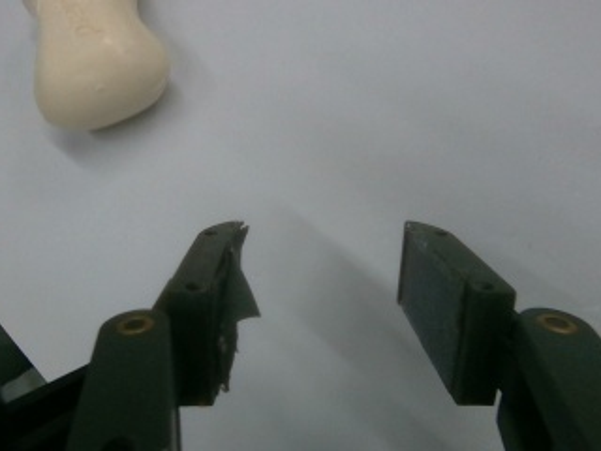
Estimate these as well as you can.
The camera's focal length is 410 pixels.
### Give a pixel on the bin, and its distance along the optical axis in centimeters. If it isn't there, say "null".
null

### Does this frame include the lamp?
No.

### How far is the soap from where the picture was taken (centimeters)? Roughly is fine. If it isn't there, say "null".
14

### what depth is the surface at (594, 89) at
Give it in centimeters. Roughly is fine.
16

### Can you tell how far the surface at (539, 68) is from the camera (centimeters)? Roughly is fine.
16

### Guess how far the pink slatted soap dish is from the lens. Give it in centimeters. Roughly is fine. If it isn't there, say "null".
null

